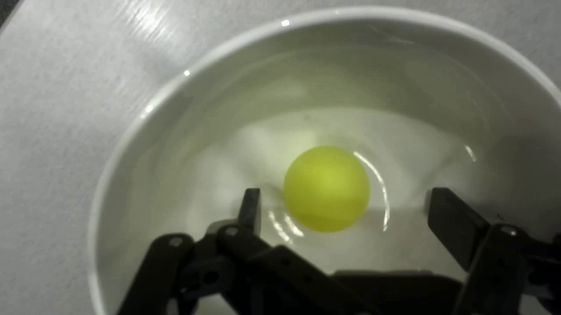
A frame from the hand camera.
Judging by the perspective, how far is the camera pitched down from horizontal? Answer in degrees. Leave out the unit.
74
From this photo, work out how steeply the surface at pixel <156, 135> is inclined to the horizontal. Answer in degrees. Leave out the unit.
69
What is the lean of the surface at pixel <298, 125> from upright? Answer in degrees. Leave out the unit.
67
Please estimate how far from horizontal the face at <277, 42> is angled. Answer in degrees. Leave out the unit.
75
